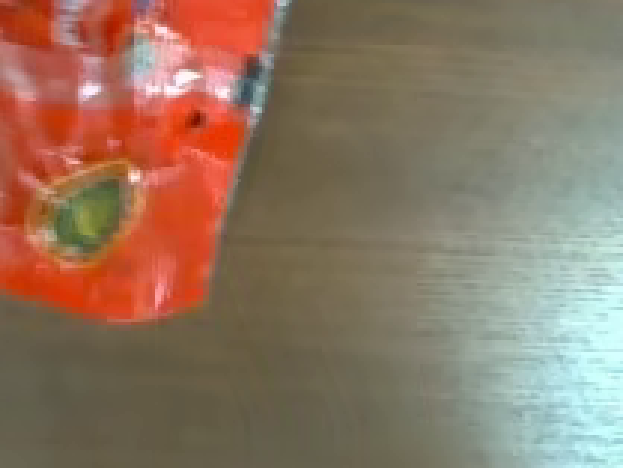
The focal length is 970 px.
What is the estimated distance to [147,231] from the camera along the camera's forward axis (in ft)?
0.731

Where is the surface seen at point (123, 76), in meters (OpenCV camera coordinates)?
(-0.037, -0.032, 0.200)

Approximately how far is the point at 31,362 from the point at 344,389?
85mm

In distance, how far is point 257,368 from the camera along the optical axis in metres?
0.273

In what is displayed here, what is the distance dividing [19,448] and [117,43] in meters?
0.140

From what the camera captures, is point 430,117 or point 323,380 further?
point 323,380

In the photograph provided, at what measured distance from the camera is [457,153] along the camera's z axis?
0.802 feet

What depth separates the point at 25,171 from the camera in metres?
0.211

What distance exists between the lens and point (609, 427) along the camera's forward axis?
0.936 ft

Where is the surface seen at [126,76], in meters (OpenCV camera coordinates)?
(-0.037, -0.032, 0.200)

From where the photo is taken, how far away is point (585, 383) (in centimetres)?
27.8

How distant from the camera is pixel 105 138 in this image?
20.8cm

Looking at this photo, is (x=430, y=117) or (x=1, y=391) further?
(x=1, y=391)

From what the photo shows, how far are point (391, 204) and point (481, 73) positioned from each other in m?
0.041

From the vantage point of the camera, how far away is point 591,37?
230mm

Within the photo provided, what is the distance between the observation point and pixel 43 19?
0.633 feet

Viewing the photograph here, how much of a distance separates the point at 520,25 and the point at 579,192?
49 millimetres

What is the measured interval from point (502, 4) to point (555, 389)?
11.6cm

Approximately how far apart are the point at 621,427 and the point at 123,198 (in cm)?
16.4

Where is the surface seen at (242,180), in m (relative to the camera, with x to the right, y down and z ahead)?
(-0.016, -0.014, 0.248)
